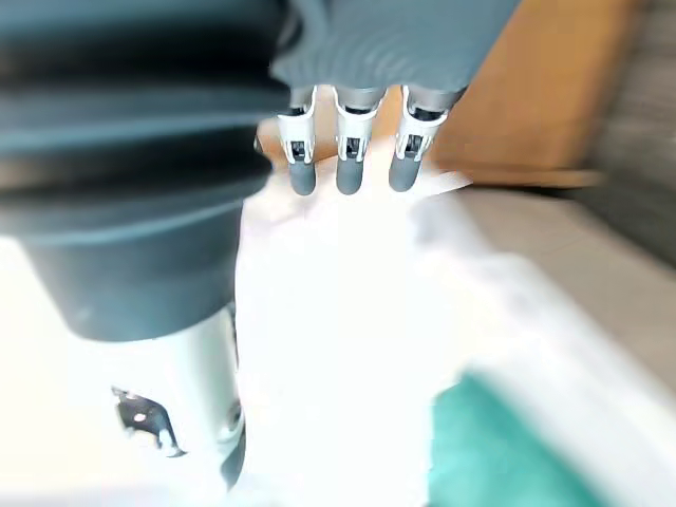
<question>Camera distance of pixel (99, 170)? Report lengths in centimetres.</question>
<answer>5.0</answer>
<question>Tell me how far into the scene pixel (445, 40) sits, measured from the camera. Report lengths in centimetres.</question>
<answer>6.5</answer>
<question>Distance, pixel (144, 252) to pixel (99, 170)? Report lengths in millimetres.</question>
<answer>17</answer>
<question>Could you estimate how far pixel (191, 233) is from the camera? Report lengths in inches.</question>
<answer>2.5</answer>
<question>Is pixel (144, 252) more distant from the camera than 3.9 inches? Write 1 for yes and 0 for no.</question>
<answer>0</answer>
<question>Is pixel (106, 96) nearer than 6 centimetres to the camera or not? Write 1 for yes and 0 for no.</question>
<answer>1</answer>
